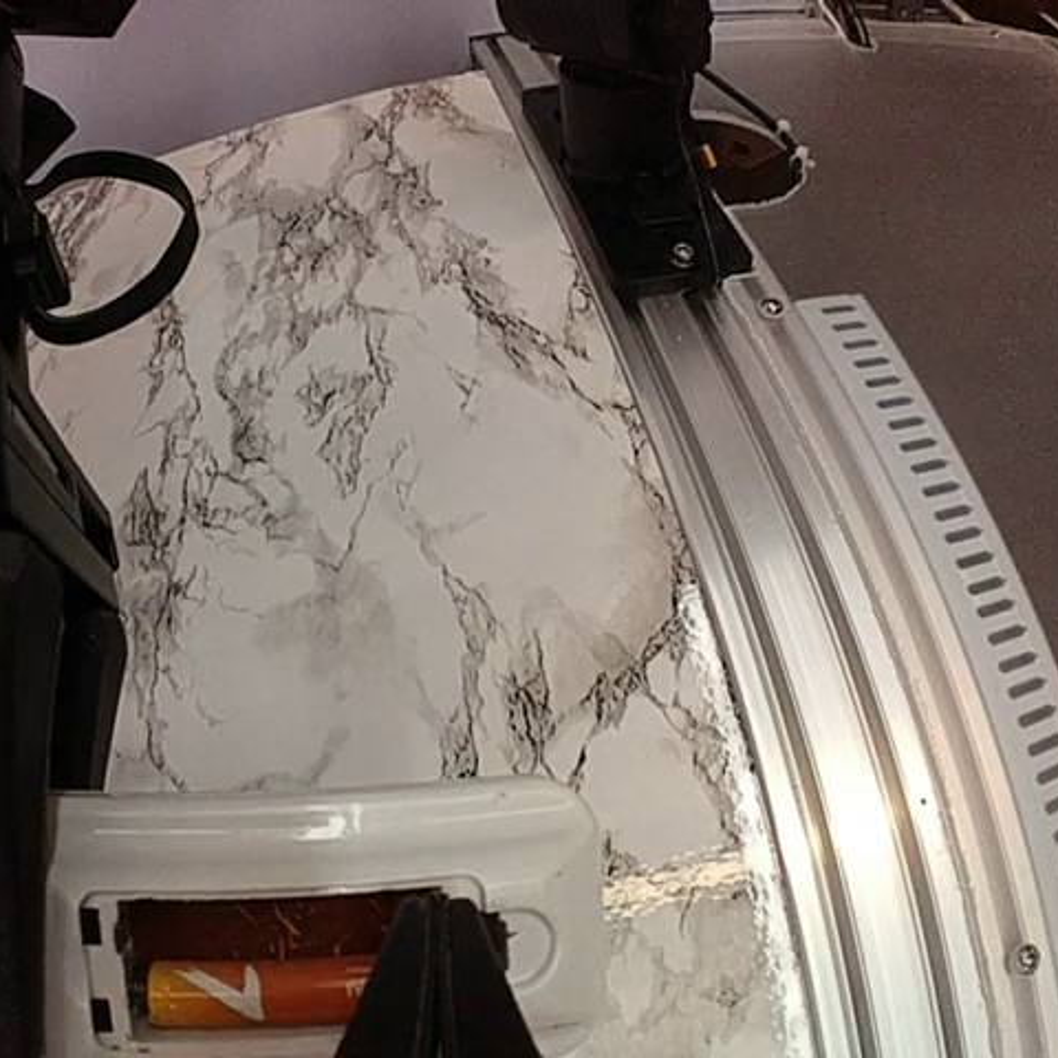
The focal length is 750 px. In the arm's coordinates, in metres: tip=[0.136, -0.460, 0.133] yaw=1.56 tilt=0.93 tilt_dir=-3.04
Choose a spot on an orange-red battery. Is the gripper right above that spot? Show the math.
Orange-red battery: pixel (296, 992)
Where the gripper would land: (509, 924)
Gap right in the image ≈ -0.020 m
Gap up in the image ≈ -0.009 m
Image right, in the arm's axes = (cos(yaw), sin(yaw)) = (cos(1.56), sin(1.56)) = (0.011, 1.000)
Image up, in the arm's axes = (-sin(yaw), cos(yaw)) = (-1.000, 0.011)
Move = gap right * image right + gap up * image up = -0.020 * (0.011, 1.000) + (-0.009) * (-1.000, 0.011) = (0.009, -0.020) m
New position = tip + move = (0.136, -0.460) + (0.009, -0.020) = (0.145, -0.480) m
Length of the move = sqrt(0.009^2 + (-0.020)^2) = 0.022 m
Lined up (within 0.02 m)? 0.022 >= 0.02, so no
